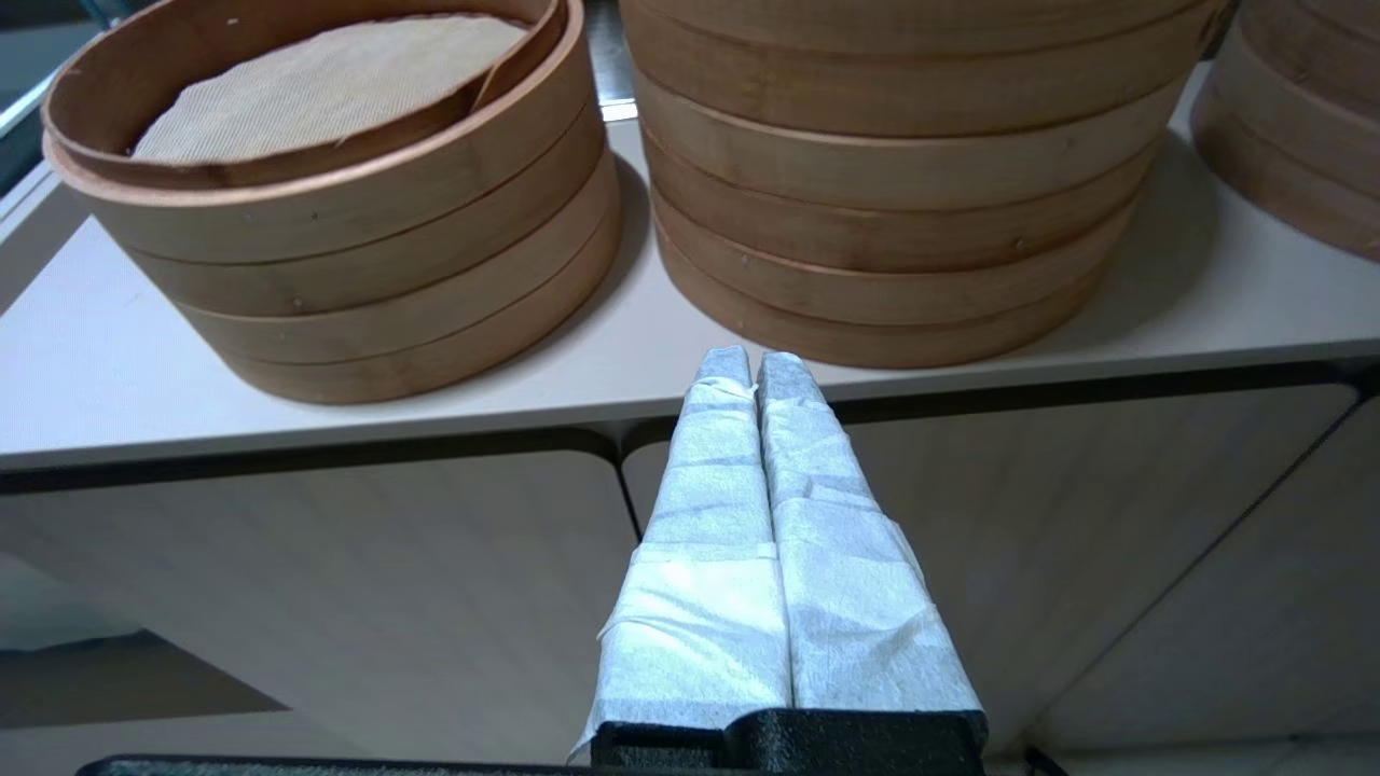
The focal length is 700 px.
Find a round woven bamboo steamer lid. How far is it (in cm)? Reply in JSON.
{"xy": [802, 89], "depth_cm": 26.7}
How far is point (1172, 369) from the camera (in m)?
0.37
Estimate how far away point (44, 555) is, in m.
0.51
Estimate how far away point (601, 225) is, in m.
0.42
